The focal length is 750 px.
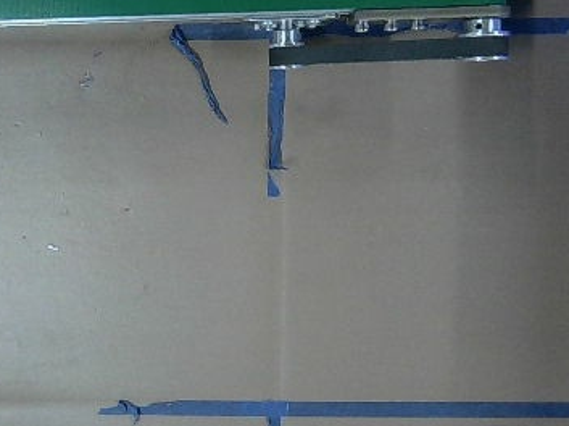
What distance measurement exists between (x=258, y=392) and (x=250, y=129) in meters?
0.169

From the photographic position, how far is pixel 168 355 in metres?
0.481

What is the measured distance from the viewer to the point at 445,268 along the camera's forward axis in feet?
1.593

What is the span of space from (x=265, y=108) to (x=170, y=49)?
0.069 meters

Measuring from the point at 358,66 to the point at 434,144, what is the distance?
0.067 m

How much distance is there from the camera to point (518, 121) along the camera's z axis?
47.4cm

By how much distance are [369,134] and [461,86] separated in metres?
0.062

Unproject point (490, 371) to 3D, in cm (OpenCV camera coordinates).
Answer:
(12.9, 10.0, 49.8)

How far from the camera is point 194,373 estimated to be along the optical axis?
484 millimetres

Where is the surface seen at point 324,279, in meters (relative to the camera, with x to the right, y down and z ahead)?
(0.025, 0.042, 0.481)

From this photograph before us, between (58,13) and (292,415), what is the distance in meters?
0.288

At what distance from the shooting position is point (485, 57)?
1.297 ft

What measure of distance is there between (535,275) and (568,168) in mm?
69

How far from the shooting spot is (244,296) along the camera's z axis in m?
0.479

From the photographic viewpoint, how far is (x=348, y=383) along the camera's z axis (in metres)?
0.493

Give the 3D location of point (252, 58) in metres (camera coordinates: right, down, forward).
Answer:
(-0.020, -0.094, 0.456)

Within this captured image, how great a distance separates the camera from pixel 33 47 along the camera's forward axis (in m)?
0.444

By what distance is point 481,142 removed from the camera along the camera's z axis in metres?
0.475
